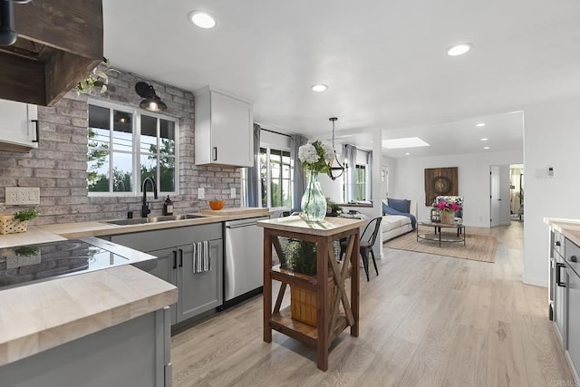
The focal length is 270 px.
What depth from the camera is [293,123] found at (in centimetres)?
471

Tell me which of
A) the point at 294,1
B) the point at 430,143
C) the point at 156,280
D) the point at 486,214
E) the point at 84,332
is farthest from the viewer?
the point at 486,214

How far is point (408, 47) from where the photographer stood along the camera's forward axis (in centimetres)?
216

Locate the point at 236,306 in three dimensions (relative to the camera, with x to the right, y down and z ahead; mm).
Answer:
(-545, 1165, 2820)

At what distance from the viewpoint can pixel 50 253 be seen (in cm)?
122

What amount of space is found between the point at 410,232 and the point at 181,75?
6.84m

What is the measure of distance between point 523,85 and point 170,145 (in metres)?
3.84

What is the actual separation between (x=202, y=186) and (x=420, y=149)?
7.08 meters

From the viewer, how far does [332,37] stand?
2014 mm

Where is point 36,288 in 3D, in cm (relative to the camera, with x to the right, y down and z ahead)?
(-73, 27, 79)

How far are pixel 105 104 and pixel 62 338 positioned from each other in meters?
2.57

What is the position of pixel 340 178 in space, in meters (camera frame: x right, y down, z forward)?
(1.29, -0.37, 7.01)

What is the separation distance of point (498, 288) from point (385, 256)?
177 cm

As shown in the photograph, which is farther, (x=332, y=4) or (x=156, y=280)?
(x=332, y=4)

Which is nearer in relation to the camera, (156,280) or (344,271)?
(156,280)

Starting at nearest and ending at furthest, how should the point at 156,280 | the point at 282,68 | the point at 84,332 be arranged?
the point at 84,332
the point at 156,280
the point at 282,68

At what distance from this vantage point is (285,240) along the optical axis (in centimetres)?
220

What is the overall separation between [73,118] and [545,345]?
4132mm

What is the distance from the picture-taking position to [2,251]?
4.05ft

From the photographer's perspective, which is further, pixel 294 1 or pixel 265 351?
pixel 265 351

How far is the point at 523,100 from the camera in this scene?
3312 mm

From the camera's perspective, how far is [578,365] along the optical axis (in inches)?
61.8

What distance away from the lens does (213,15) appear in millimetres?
1765
